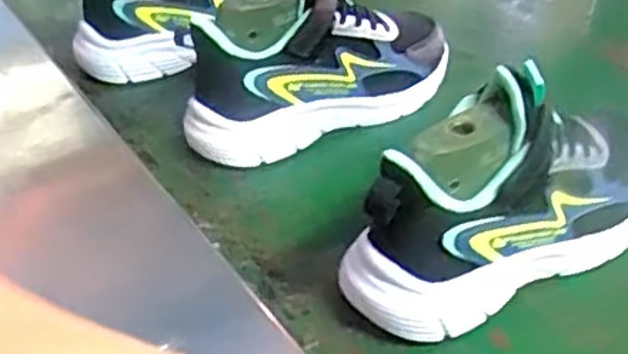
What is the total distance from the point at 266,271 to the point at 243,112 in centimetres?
13.2

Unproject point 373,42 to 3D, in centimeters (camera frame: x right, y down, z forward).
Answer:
(4.6, -10.6, 62.5)

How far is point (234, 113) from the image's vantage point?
0.58 metres

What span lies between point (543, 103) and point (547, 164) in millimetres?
35

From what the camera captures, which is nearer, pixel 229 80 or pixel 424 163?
pixel 424 163

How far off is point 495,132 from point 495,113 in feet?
0.04

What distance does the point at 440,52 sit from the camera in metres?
0.69

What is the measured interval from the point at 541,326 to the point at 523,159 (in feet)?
0.34

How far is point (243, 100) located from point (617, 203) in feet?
0.86

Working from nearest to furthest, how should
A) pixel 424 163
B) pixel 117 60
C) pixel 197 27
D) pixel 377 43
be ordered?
pixel 424 163 < pixel 197 27 < pixel 377 43 < pixel 117 60

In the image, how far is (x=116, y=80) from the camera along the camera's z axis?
2.318ft

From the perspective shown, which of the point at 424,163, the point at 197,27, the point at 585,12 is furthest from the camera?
the point at 585,12

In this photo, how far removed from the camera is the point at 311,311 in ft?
1.57

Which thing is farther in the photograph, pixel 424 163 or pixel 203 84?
pixel 203 84

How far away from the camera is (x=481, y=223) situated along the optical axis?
17.30 inches

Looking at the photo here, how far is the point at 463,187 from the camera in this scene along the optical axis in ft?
1.43

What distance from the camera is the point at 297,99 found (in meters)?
0.59

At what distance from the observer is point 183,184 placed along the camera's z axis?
57.4cm

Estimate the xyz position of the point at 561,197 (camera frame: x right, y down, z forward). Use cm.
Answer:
(14.7, 1.2, 47.5)

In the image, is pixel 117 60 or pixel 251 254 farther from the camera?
pixel 117 60

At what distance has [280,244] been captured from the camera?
0.53 meters

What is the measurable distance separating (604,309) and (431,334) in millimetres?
113

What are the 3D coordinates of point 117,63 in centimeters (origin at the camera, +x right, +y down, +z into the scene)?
(-17.1, -9.9, 69.2)
